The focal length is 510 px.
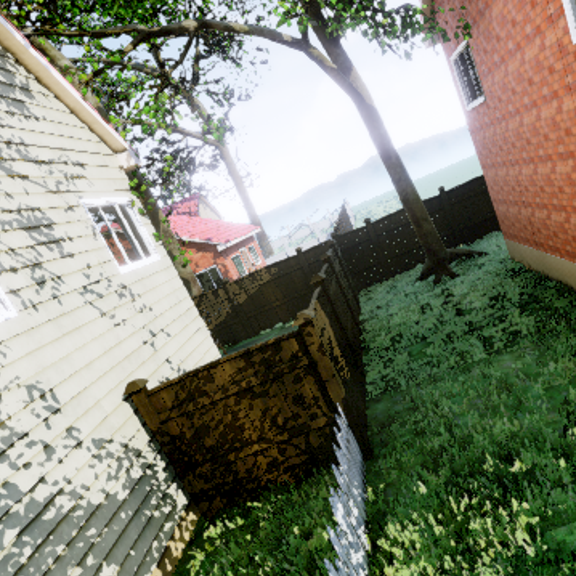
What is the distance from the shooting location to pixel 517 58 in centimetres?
935

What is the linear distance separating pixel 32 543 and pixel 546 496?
548 cm

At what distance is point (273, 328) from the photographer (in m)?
21.2

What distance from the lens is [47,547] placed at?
562 centimetres

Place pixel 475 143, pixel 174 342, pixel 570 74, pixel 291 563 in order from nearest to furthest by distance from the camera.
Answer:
pixel 291 563, pixel 570 74, pixel 174 342, pixel 475 143

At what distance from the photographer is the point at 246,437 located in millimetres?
8040

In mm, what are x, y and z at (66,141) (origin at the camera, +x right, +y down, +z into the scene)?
(-3801, -2501, 10181)

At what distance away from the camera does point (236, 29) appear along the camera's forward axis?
562 inches

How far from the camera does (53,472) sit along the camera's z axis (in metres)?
6.21

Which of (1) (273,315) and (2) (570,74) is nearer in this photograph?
(2) (570,74)

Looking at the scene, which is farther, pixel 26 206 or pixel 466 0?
pixel 466 0

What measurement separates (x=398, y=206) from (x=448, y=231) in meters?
39.9

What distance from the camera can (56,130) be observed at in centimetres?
1003

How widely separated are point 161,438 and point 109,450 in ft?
3.20

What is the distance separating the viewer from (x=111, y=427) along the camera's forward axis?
754cm

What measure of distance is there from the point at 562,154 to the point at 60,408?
882cm

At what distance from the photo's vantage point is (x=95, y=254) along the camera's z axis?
9.33 m

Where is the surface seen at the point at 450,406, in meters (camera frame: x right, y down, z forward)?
(2.75, 2.01, 8.18)

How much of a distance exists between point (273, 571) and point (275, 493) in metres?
2.12

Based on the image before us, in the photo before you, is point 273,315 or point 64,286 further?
point 273,315

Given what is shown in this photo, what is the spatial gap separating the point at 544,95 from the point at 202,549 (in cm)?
926

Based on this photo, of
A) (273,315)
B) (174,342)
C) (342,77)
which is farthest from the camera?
(273,315)

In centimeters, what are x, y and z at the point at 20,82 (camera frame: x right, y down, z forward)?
(-424, -326, 960)
